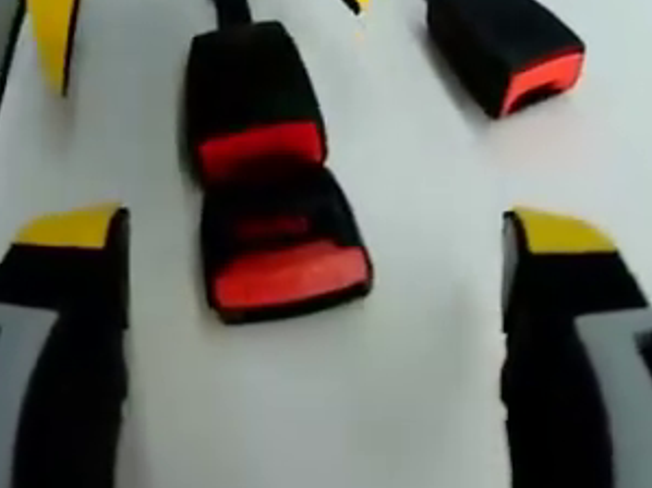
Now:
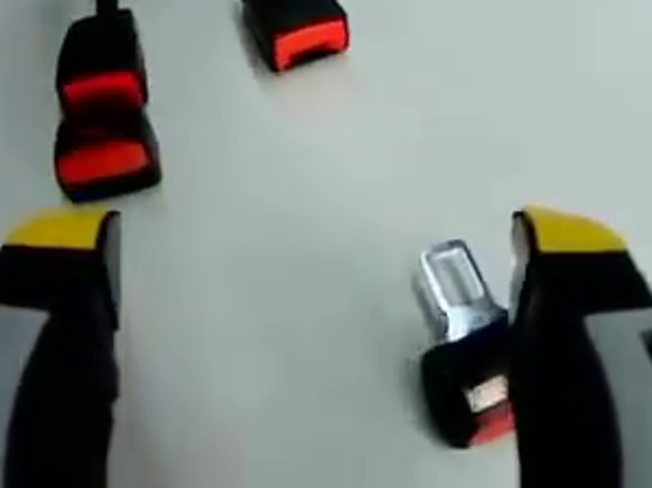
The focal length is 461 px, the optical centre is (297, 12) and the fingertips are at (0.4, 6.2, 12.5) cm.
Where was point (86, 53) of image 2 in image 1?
[225, 90]
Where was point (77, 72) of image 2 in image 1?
[222, 120]
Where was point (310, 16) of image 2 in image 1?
[542, 48]
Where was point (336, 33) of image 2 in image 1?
[569, 69]
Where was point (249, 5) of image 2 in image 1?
[443, 26]
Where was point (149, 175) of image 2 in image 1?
[358, 289]
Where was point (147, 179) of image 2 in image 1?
[353, 293]
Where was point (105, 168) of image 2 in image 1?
[299, 288]
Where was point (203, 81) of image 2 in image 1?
[396, 130]
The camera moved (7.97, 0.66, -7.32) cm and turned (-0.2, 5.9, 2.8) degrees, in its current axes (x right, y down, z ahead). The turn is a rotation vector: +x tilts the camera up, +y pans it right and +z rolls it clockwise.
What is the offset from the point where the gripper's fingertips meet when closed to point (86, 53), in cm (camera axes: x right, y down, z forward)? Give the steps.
Same point in image 1: (225, 90)
Lens distortion: too large to triangulate
Depth by eye ≈ 24.1 cm
Right of the camera ≈ -12.0 cm
Down from the camera ≈ 2.3 cm
From the fingertips = (right, down, depth) - fingertips = (-12.0, 2.3, 24.1) - (0.4, 6.2, 12.5) = (-12.4, -3.9, 11.6) cm
Is that point where the fingertips would close? no
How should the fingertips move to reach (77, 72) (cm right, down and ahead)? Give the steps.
Same point in image 1: (222, 120)
Lens distortion: too large to triangulate
Depth by eye ≈ 22.7 cm
Right of the camera ≈ -11.9 cm
Down from the camera ≈ 3.3 cm
From the fingertips = (right, down, depth) - fingertips = (-11.9, 3.3, 22.7) - (0.4, 6.2, 12.5) = (-12.3, -2.9, 10.2) cm
Is that point where the fingertips would close? no
